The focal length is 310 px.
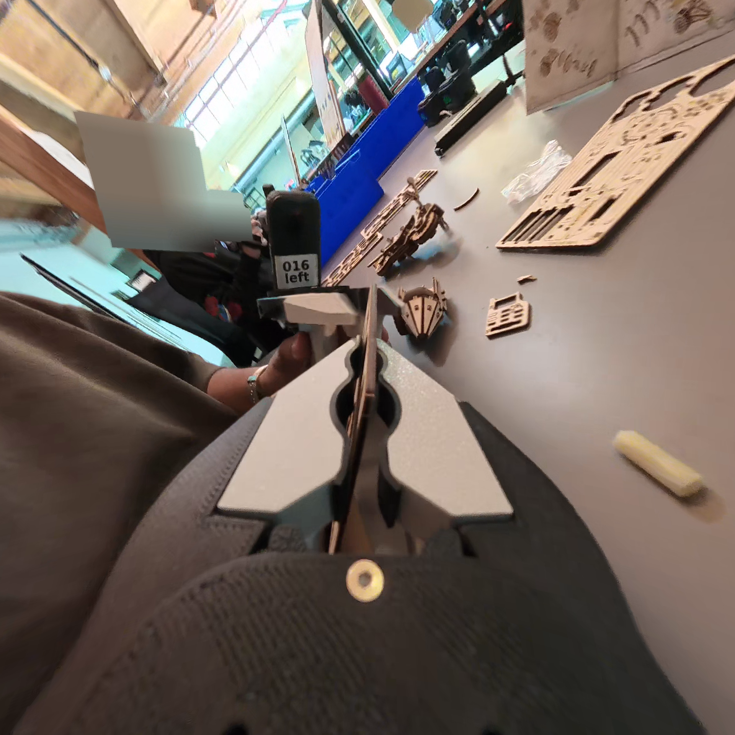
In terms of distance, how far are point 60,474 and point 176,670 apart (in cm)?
27.6

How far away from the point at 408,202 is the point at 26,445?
573 millimetres

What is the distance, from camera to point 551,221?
239mm

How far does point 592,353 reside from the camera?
0.157 m

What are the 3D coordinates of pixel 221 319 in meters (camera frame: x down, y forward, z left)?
(-0.208, 1.344, 0.638)

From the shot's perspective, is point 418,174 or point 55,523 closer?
point 55,523

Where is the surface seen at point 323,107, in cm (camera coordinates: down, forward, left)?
(-109.6, 130.1, 18.5)

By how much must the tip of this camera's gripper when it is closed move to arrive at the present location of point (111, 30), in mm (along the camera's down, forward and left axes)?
(-3981, 3503, 3029)

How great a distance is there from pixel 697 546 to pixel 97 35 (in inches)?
239.53

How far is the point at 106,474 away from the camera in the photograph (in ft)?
0.803

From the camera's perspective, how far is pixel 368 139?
34.65 inches

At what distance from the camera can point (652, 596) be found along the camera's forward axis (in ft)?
0.321

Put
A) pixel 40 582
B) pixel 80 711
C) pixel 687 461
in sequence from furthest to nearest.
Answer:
pixel 40 582, pixel 687 461, pixel 80 711

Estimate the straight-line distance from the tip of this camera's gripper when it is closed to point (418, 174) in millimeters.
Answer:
583

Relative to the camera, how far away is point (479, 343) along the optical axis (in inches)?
8.60

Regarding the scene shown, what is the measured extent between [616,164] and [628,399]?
0.634 feet

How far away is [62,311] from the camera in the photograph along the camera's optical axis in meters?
0.339

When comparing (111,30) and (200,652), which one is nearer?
(200,652)

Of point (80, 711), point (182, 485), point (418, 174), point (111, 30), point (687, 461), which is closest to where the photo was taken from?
point (80, 711)

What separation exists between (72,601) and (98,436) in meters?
0.123

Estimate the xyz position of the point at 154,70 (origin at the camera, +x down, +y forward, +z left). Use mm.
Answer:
(-4419, 4590, 3177)

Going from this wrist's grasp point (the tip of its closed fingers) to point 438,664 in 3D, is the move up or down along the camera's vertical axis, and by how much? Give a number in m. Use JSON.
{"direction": "down", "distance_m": 0.054}

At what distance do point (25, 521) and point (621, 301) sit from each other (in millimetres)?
376

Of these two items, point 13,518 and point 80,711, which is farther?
point 13,518

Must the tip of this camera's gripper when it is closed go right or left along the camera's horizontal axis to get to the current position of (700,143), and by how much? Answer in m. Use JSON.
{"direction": "right", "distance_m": 0.200}

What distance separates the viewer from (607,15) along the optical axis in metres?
0.279

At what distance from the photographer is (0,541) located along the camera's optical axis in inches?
7.16
